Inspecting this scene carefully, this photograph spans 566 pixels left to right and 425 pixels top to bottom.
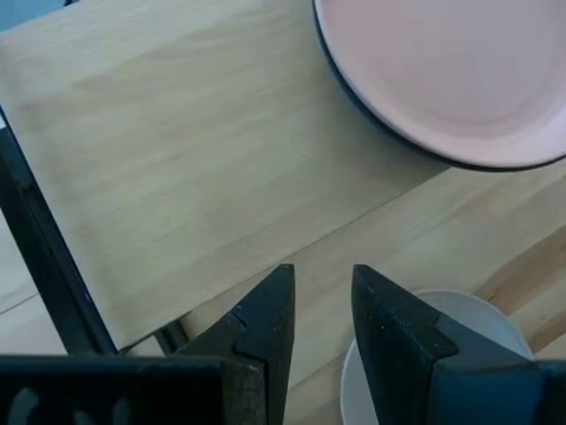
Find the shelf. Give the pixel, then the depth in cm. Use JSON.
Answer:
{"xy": [184, 154], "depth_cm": 22.5}

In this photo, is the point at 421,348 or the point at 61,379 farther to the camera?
the point at 421,348

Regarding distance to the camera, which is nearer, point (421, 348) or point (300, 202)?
point (421, 348)

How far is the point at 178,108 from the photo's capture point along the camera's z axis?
229mm

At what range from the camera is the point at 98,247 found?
0.696 feet

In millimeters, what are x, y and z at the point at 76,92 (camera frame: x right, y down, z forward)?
(-122, -70, 227)

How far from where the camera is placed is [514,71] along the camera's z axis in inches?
9.20

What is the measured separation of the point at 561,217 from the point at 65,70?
1.509ft

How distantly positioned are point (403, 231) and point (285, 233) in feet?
0.641

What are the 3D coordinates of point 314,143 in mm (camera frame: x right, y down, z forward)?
(19, -41, 230)

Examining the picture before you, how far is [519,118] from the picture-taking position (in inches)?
8.89

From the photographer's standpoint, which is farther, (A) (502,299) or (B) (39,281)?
(A) (502,299)

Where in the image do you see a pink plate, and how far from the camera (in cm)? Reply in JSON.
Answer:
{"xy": [479, 71], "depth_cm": 23.1}

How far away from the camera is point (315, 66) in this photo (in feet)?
0.783

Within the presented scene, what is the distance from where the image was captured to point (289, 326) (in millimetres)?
77

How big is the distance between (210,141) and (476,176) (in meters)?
0.294

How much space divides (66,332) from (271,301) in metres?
0.132

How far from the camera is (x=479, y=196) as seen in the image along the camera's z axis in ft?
1.270

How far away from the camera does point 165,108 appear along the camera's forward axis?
228mm
